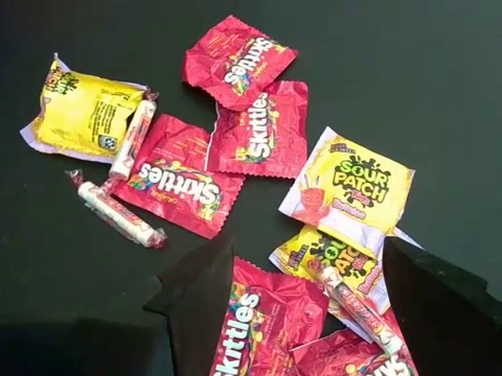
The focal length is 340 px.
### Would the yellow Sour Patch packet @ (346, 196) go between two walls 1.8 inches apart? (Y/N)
N.

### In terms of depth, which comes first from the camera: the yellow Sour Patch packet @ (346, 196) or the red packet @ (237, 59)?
The yellow Sour Patch packet.

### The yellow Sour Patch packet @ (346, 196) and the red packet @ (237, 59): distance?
0.139 metres.

